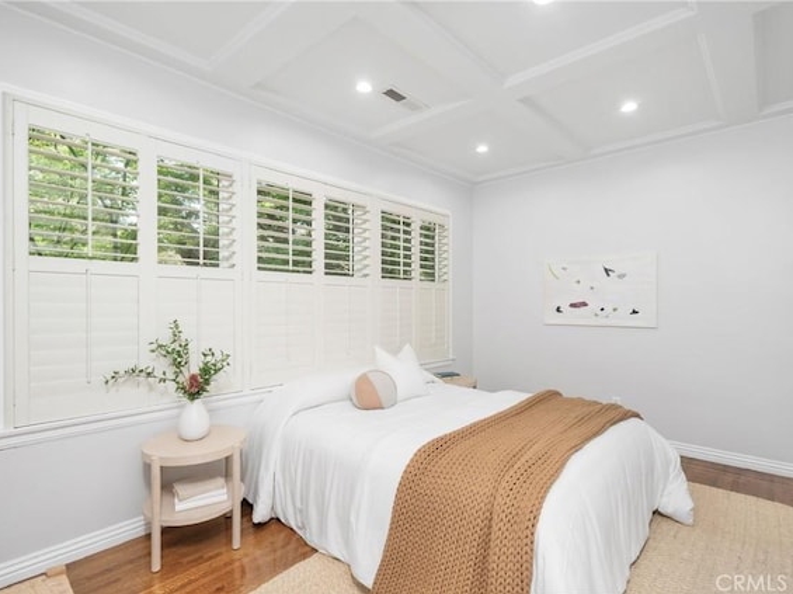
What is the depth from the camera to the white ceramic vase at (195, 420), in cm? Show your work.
Opposite edges: (195, 399), (194, 441)
True size across the line of sight: about 22.4 cm
Size in the image = sqrt((195 - 194)^2 + (441 - 399)^2) = 42 px
Focal length: about 440 px
Depth = focal length * true size / size in the image = 440 * 22.4 / 42 = 234.7 cm
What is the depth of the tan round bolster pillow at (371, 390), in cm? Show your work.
Opposite edges: (351, 390), (397, 390)
True size across the line of sight: about 30.1 cm
Size in the image = 397 - 351 = 46 px
Depth = focal length * true size / size in the image = 440 * 30.1 / 46 = 287.9 cm
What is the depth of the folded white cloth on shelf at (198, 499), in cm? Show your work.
Opposite edges: (174, 505), (227, 495)
True size across the line of sight: about 28.4 cm
Size in the image = sqrt((227 - 174)^2 + (505 - 495)^2) = 54 px
Depth = focal length * true size / size in the image = 440 * 28.4 / 54 = 231.4 cm
